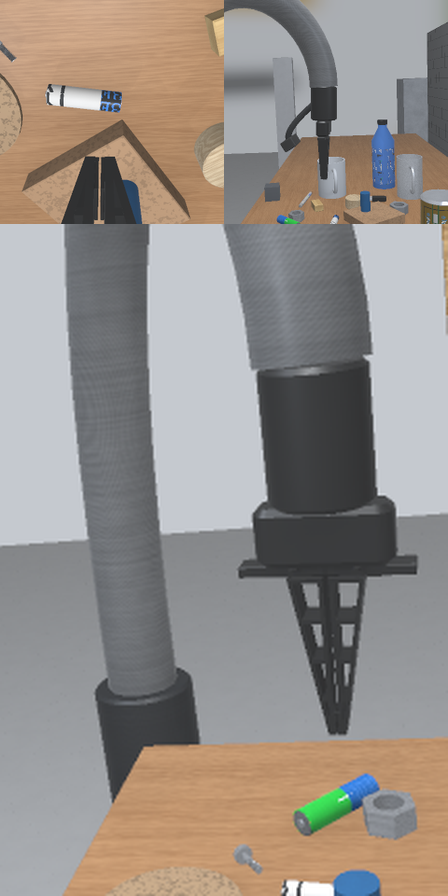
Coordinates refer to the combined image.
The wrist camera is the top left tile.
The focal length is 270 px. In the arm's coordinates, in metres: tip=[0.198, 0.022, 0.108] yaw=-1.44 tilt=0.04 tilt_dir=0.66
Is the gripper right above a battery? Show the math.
Battery: pixel (83, 98)
Going straight down, the gripper lands at: (104, 66)
Error right in the image ≈ -0.013 m
Error up in the image ≈ -0.017 m
Image right, in the arm's axes = (cos(yaw), sin(yaw)) = (cos(-1.44), sin(-1.44)) = (0.130, -0.991)
Image up, in the arm's axes = (-sin(yaw), cos(yaw)) = (0.991, 0.130)
Move = error right × image right + error up × image up = -0.013 × (0.130, -0.991) + (-0.017) × (0.991, 0.130) = (-0.019, 0.011) m
Target = tip + move = (0.198, 0.022) + (-0.019, 0.011) = (0.179, 0.033) m
Distance to move = √((-0.019)² + 0.011²) = 0.022 m
Lined up (within 0.02 m)? 0.022 ≥ 0.02, so no
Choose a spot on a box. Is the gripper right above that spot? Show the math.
Box: pixel (133, 168)
Going straight down, the gripper lands at: (104, 66)
Error right in the image ≈ 0.023 m
Error up in the image ≈ -0.069 m
Image right, in the arm's axes = (cos(yaw), sin(yaw)) = (cos(-1.44), sin(-1.44)) = (0.130, -0.991)
Image up, in the arm's axes = (-sin(yaw), cos(yaw)) = (0.991, 0.130)
Move = error right × image right + error up × image up = 0.023 × (0.130, -0.991) + (-0.069) × (0.991, 0.130) = (-0.065, -0.032) m
Target = tip + move = (0.198, 0.022) + (-0.065, -0.032) = (0.133, -0.010) m
Distance to move = √((-0.065)² + (-0.032)²) = 0.072 m
Lined up (within 0.02 m)? 0.072 ≥ 0.02, so no
